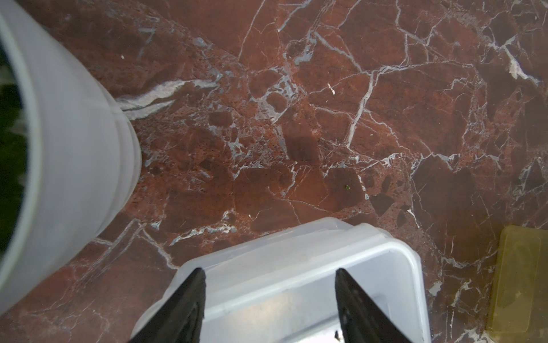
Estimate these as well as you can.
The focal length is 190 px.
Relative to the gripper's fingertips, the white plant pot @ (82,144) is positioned 0.065 meters to the left, 0.066 meters up and 0.000 meters back.
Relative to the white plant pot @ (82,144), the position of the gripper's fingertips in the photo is lower.
